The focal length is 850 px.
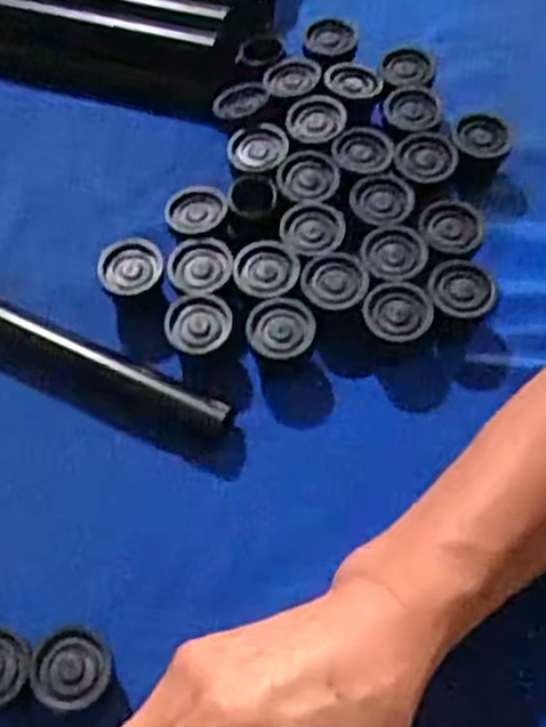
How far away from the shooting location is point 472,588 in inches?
13.51

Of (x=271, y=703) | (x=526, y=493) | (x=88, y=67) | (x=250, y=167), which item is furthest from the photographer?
(x=88, y=67)

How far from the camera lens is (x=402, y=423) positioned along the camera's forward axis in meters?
0.459

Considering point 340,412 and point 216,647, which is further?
point 340,412

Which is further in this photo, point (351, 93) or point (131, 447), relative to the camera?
point (351, 93)

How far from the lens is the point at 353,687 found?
311 mm

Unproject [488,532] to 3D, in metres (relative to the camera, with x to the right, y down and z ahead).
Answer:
(0.087, 0.069, 0.354)

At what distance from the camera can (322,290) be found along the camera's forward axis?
1.506 ft

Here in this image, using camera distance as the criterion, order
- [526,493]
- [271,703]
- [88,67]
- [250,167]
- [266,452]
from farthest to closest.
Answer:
[88,67], [250,167], [266,452], [526,493], [271,703]

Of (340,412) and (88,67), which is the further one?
(88,67)

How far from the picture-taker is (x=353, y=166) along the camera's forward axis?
0.495m

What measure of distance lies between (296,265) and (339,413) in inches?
3.28

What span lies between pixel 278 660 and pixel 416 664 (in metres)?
0.054

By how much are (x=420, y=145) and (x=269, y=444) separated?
198 mm

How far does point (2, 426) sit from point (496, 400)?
267 millimetres

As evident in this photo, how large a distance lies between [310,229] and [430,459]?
14.1cm

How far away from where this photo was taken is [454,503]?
37.2 cm

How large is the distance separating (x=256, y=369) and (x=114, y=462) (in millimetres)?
91

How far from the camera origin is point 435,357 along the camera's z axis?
46.8 cm

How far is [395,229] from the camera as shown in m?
0.476

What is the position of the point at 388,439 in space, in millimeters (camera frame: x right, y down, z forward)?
(61, 41, 459)

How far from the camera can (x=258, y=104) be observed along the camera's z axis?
0.513 m

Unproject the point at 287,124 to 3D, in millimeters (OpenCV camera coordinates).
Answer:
(8, -142, 509)
